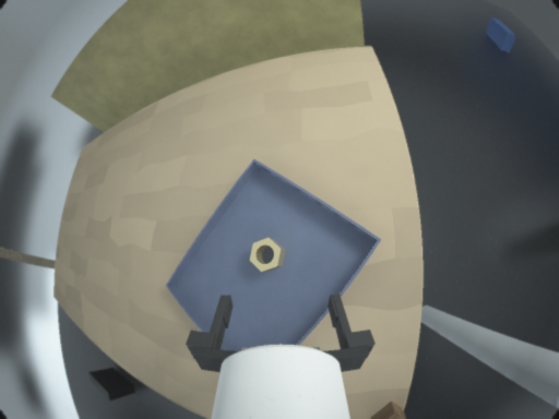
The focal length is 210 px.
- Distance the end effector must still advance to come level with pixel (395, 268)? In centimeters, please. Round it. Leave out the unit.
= 5
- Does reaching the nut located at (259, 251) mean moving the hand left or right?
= left
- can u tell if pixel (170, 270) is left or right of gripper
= left
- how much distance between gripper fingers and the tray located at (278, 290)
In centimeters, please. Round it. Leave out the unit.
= 8
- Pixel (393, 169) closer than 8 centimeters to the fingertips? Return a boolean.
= false
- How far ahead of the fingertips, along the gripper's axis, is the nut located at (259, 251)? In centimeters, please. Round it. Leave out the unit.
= 9
